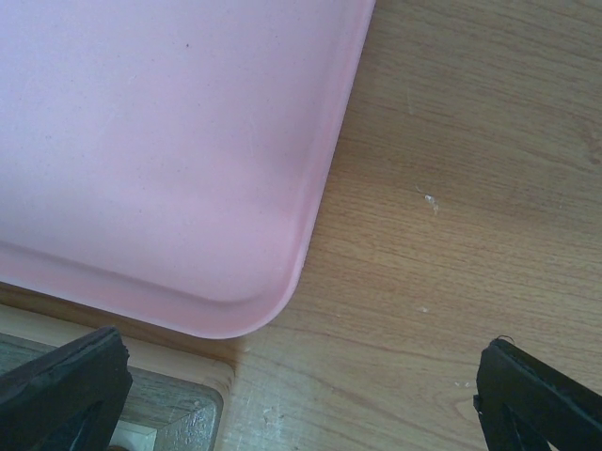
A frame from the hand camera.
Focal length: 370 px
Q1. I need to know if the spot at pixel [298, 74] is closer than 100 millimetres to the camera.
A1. No

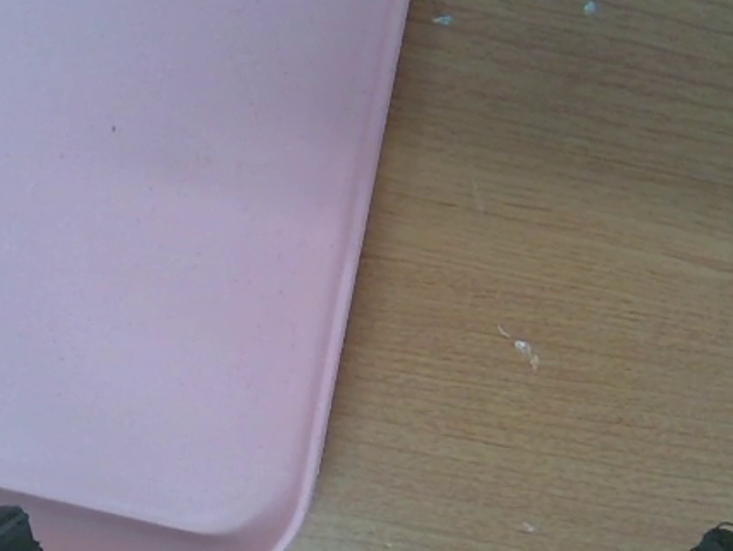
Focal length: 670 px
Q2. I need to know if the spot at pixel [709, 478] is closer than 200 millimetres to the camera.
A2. Yes

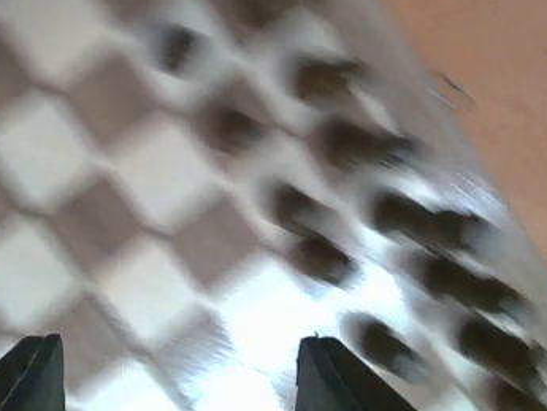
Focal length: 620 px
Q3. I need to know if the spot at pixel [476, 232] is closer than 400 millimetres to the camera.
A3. Yes

